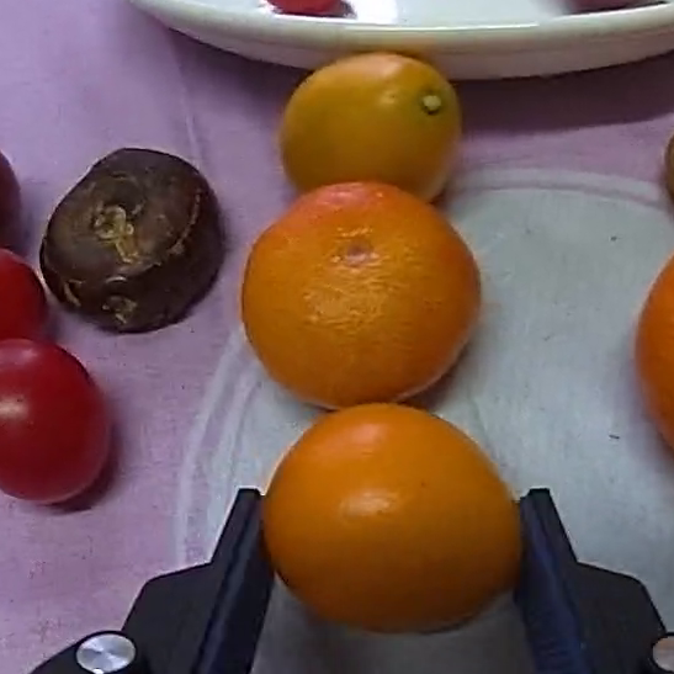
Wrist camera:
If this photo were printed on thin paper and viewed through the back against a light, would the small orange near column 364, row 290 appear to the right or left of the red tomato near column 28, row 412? left
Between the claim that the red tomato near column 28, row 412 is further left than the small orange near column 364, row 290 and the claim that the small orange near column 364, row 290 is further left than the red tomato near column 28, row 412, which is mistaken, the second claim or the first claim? the second claim
